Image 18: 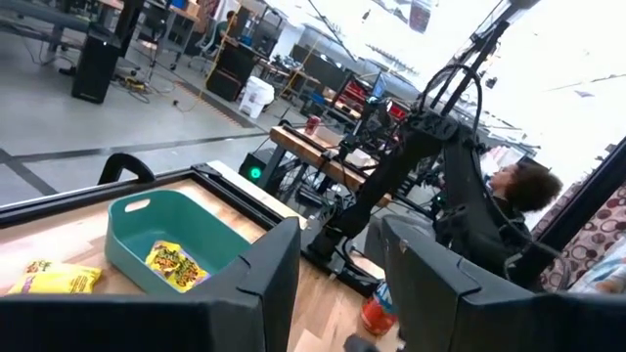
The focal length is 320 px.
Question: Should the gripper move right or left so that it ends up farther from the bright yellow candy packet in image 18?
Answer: right

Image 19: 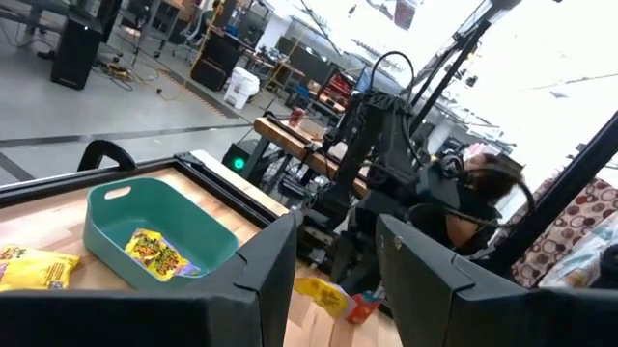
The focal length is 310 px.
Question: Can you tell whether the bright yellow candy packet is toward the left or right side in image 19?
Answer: left

